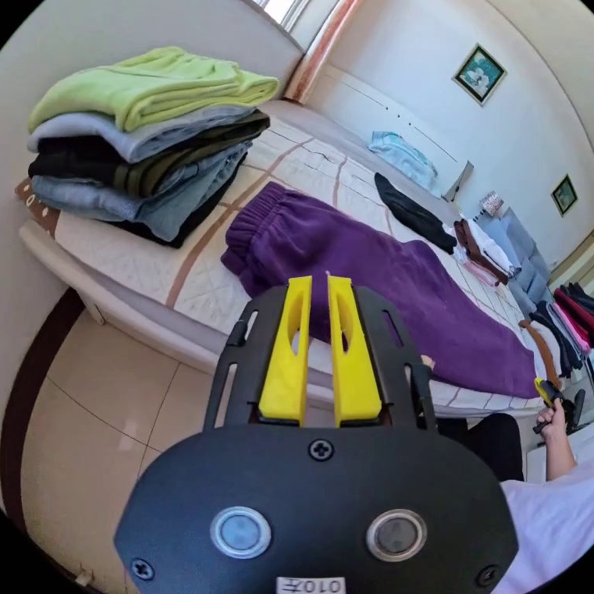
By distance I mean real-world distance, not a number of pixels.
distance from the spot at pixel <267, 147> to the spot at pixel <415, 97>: 2.48 m
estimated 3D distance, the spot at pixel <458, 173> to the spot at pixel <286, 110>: 2.36 m
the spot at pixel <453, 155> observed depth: 1.98 m
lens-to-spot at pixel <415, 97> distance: 1.62 m
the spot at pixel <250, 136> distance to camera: 0.39 m
